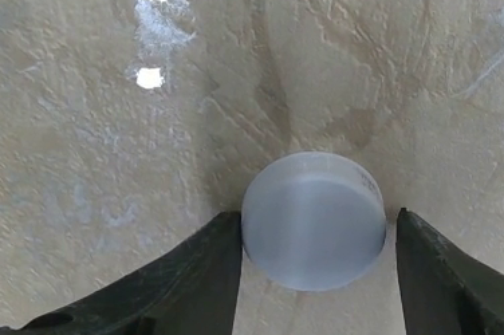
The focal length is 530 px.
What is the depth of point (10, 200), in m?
0.146
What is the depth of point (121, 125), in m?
0.137
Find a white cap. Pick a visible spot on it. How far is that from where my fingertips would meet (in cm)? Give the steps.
Where the fingertips would meet: at (316, 223), depth: about 14.9 cm
White cap: at (314, 221), depth: about 14.0 cm
Forward = object depth - fingertip depth = 14.0 - 14.9 = -0.9 cm
Right of the fingertips: about -0.1 cm
Down from the fingertips: about -0.1 cm
Total distance = sqrt(forward^2 + right^2 + down^2) = sqrt((-0.9)^2 + (-0.1)^2 + (-0.1)^2) = 0.9 cm
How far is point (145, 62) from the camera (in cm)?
12.9
